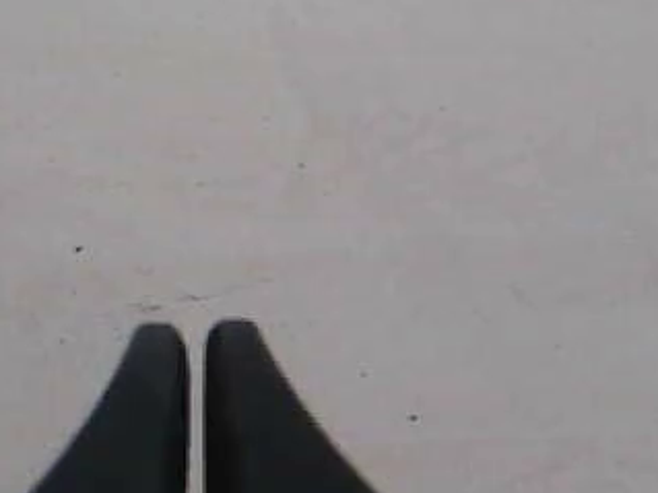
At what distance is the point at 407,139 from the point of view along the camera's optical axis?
0.44m

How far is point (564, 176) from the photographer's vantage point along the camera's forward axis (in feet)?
1.41

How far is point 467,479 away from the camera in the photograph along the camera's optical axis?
0.32 metres

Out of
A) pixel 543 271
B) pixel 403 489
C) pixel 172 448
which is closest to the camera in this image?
pixel 172 448

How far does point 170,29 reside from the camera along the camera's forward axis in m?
0.47

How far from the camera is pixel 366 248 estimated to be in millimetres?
384

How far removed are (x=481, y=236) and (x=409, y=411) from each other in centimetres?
9.0

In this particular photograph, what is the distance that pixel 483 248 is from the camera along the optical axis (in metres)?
0.39

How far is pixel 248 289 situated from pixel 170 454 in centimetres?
27.1

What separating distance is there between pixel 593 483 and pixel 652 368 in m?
0.06

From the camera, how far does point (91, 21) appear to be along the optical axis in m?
0.47

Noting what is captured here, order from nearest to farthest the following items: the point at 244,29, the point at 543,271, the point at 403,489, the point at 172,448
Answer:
the point at 172,448 → the point at 403,489 → the point at 543,271 → the point at 244,29

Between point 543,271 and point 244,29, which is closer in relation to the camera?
point 543,271

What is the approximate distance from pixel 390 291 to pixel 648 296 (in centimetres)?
9.3

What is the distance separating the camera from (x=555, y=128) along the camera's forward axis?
45.4cm

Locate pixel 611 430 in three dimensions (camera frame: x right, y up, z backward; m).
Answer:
(0.086, -0.055, -0.340)

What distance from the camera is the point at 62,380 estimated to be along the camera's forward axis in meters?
0.32

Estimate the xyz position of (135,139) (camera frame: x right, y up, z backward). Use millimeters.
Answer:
(-79, 44, -411)

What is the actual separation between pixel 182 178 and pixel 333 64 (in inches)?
4.30

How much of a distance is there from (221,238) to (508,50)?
0.643 feet

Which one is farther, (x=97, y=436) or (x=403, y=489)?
(x=403, y=489)

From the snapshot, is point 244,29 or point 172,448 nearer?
point 172,448

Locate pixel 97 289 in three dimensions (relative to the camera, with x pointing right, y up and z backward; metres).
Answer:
(-0.080, -0.015, -0.350)
